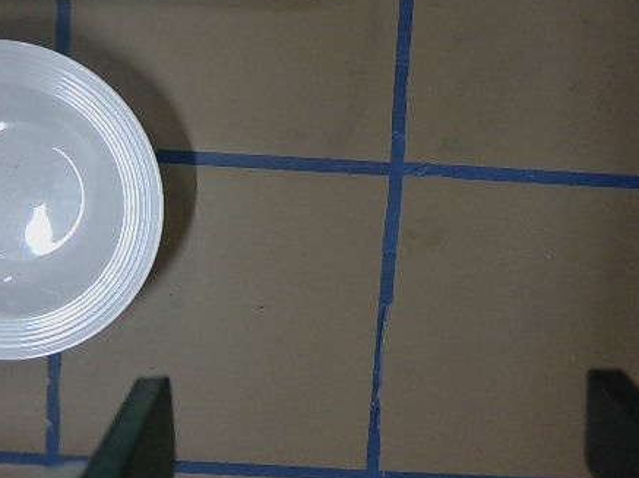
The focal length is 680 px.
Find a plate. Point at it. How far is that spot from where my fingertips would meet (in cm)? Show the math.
Where the fingertips would meet: at (374, 388), depth: about 16.0 cm
Plate: at (3, 199), depth: about 49.1 cm
Forward = object depth - fingertip depth = 49.1 - 16.0 = 33.1 cm
Right of the fingertips: about -24.4 cm
Down from the fingertips: about -1.7 cm
Straight-line distance = sqrt(forward^2 + right^2 + down^2) = sqrt(33.1^2 + (-24.4)^2 + (-1.7)^2) = 41.2 cm
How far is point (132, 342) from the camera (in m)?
0.51
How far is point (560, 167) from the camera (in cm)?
50.0
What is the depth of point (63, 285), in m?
0.49
